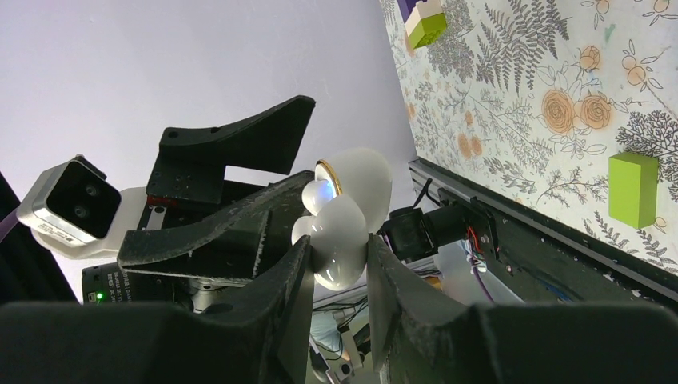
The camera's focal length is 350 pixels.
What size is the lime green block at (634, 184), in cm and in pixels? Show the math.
Physical size ≈ 5.3 cm
Opposite edges: (634, 154), (634, 227)
Apparent size = 227 - 154 = 73 px
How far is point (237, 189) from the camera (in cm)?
27.6
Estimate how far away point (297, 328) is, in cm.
8.8
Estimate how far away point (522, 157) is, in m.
0.378
